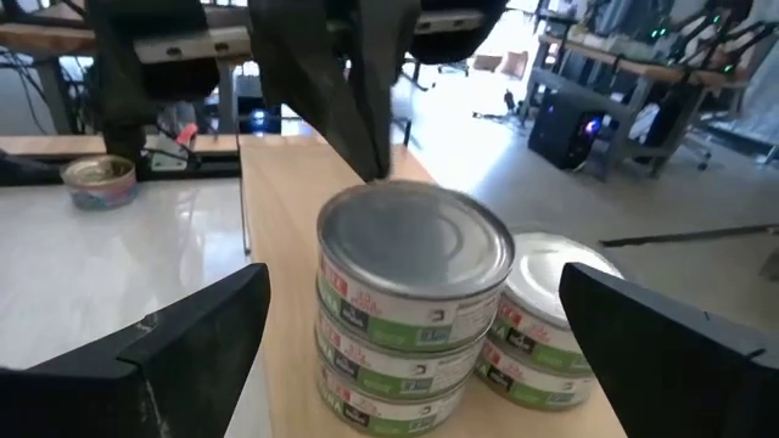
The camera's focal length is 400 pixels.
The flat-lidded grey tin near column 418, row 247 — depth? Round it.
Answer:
About 6 in from the camera.
